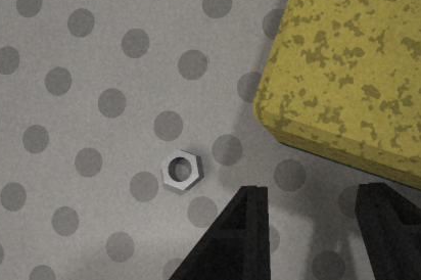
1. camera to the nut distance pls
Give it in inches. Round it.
4 inches.
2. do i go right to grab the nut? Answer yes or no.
No.
